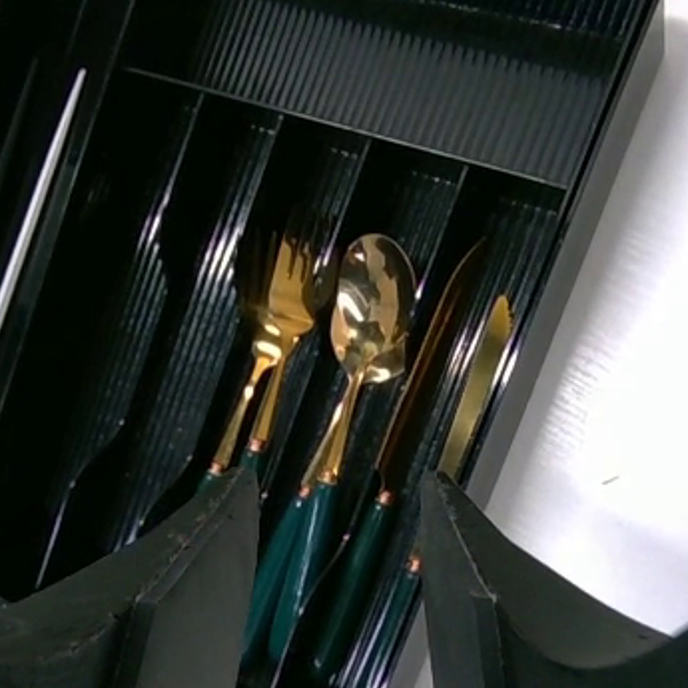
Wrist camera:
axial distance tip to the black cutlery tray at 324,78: 25.2 centimetres
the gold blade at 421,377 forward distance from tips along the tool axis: 12.9 centimetres
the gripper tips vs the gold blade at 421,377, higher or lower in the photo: lower
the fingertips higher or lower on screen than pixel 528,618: higher
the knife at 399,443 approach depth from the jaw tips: 11.0 centimetres
